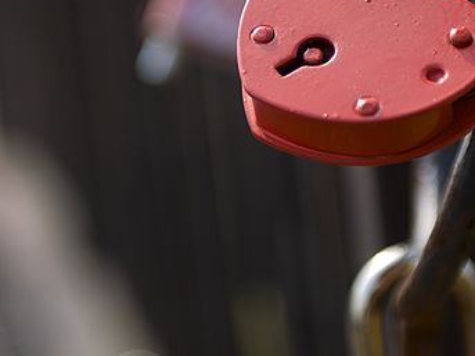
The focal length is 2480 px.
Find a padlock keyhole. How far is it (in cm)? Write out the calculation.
Position in the image: (308, 56)
Opposite edges: (277, 71), (333, 45)
Span in the image = sqrt((333 - 277)^2 + (71 - 45)^2) = 62 px
Physical span: about 1.2 cm
Depth = focal length * physical span / span in the image = 2480 * 1.2 / 62 = 48.0 cm
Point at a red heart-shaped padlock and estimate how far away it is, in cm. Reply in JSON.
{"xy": [380, 43], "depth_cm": 48.8}
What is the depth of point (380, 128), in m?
0.484
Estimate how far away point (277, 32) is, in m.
0.495
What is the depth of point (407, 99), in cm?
47.9
